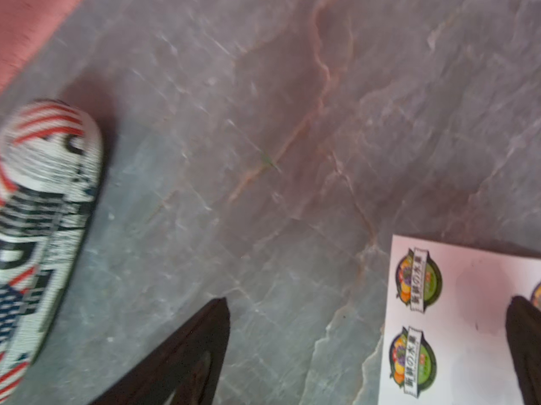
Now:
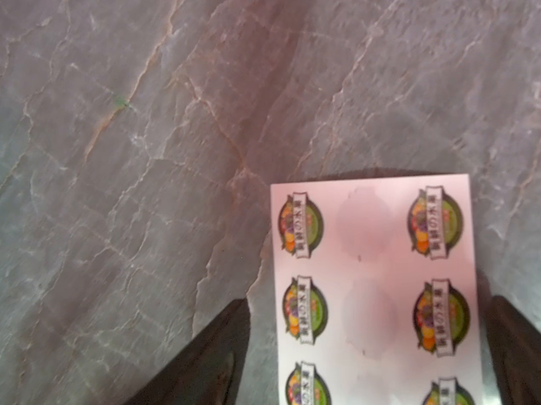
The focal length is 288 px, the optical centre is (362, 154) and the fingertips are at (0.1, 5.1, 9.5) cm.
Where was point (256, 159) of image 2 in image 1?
[387, 239]
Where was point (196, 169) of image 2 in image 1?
[328, 235]
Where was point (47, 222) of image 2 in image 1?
[186, 253]
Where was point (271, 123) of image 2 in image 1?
[406, 208]
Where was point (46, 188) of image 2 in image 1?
[190, 222]
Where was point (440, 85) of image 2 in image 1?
out of view
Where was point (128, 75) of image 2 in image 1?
[277, 139]
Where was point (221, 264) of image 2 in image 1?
[341, 329]
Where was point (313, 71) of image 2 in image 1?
[452, 169]
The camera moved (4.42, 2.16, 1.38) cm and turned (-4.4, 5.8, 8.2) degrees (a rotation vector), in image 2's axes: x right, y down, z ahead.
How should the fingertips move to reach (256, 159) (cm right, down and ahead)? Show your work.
Same point in image 1: (387, 239)
Lens distortion: small
Corrected for the turn = (387, 239) rotated by (4.4, -5.8, -8.2) degrees = (368, 213)
Disparity in x = 368 - 256 = 112 px
Pixels from centre = 368 - 362 = 6 px
Depth = (focal length * move right - pixels from centre * move ahead) / disparity = (288 * 4.42 - 6 * 1.38) / 112 = (1272.96 - 8.28) / 112 = 1264.68 / 112 = 11.3 cm
Right of the camera = (x - centre x) * depth / focal length = (256 - 362) * 11.3 / 288 = -4.2 cm
Down from the camera = (y - centre y) * depth / focal length = (159 - 154) * 11.3 / 288 = 0.2 cm
From the fingertips = (right, down, depth) - fingertips = (-4.2, 0.2, 11.3) - (0.1, 5.1, 9.5) = (-4.3, -4.9, 1.8) cm
Between the fingers? no
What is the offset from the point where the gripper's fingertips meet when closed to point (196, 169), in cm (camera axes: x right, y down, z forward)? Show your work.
Same point in image 1: (328, 235)
Lens distortion: small
Corrected for the turn = (328, 235) rotated by (4.4, -5.8, -8.2) degrees = (309, 219)
Disparity in x = 309 - 196 = 113 px
Pixels from centre = 309 - 362 = -53 px
Depth = (focal length * move right - pixels from centre * move ahead) / disparity = (288 * 4.42 - (-53) * 1.38) / 113 = (1272.96 - (-73.14)) / 113 = 1346.1 / 113 = 11.9 cm
Right of the camera = (x - centre x) * depth / focal length = (196 - 362) * 11.9 / 288 = -6.9 cm
Down from the camera = (y - centre y) * depth / focal length = (169 - 154) * 11.9 / 288 = 0.6 cm
From the fingertips = (right, down, depth) - fingertips = (-6.9, 0.6, 11.9) - (0.1, 5.1, 9.5) = (-7.0, -4.5, 2.4) cm
Between the fingers? no
